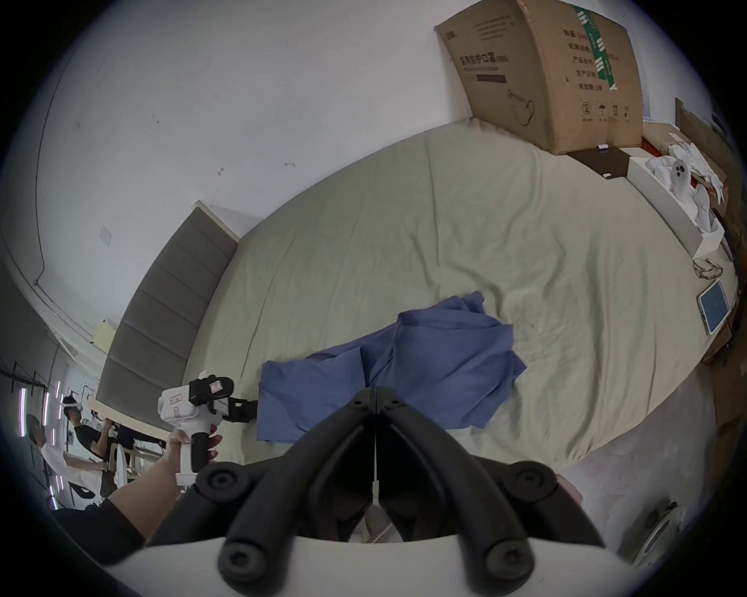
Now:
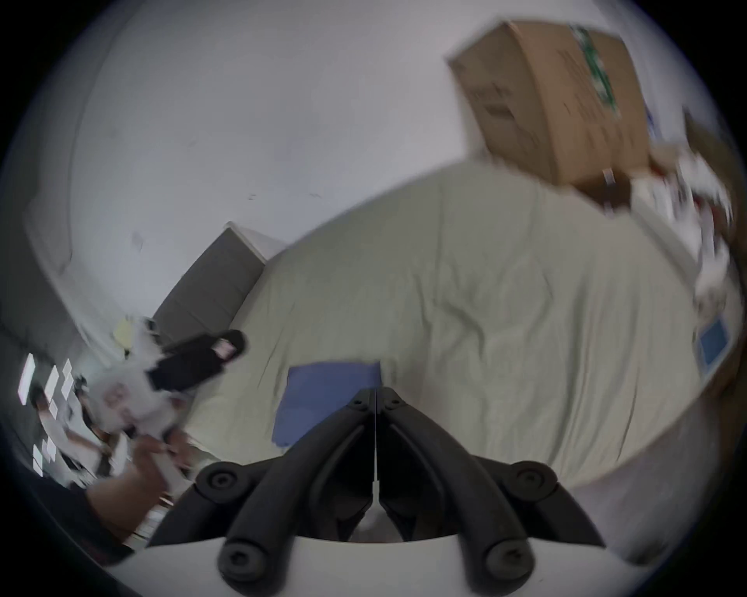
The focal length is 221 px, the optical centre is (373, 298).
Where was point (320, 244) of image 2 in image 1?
[297, 214]
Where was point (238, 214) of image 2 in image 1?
[206, 192]
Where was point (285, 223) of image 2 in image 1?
[258, 197]
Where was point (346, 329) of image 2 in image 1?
[338, 298]
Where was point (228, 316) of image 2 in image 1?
[203, 300]
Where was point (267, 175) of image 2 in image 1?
[238, 146]
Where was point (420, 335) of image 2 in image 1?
[428, 297]
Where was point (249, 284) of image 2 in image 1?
[223, 265]
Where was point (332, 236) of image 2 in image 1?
[311, 204]
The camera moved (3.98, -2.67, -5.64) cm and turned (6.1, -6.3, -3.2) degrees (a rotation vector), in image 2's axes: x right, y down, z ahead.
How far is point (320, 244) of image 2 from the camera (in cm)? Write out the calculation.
Same point in image 1: (297, 214)
Lens distortion: too large to triangulate
Depth ≈ 97.4 cm
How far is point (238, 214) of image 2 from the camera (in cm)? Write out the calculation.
Same point in image 1: (206, 192)
Lens distortion: too large to triangulate
Depth ≈ 118.0 cm
